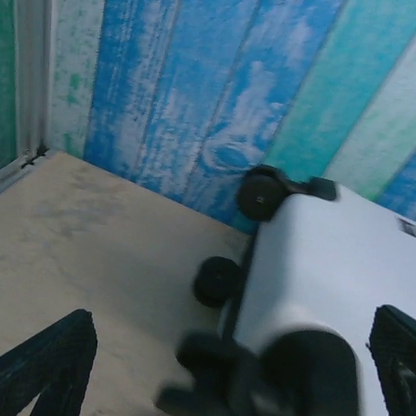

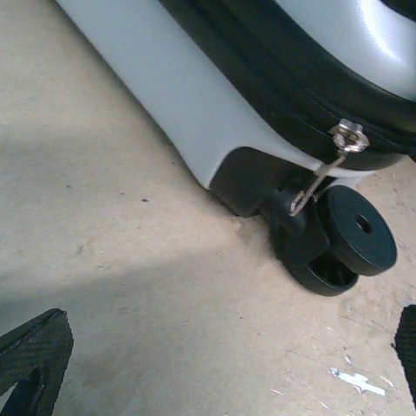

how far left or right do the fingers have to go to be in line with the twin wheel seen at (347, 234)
Probably 61 millimeters to the right.
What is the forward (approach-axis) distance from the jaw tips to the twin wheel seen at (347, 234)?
Approximately 85 millimeters.
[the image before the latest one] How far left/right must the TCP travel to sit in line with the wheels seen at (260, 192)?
31 millimeters to the right to line up with the wheels seen at (260, 192).
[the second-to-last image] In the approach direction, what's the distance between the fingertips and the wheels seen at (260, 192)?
Roughly 280 millimeters.
